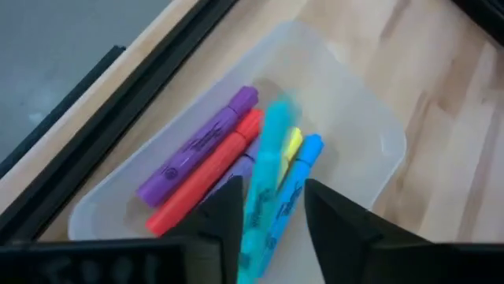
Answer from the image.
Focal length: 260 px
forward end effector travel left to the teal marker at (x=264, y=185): 6 cm
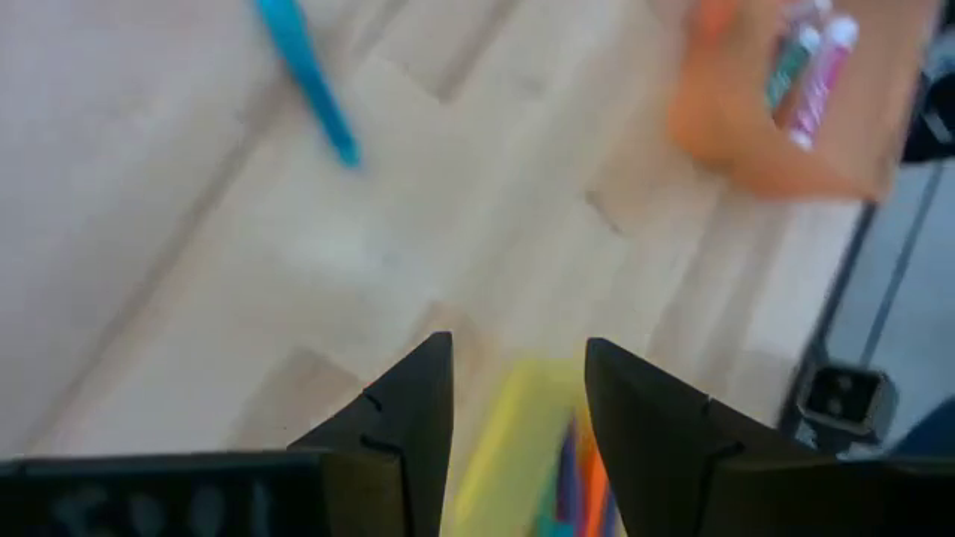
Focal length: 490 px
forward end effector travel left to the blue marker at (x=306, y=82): 12 cm
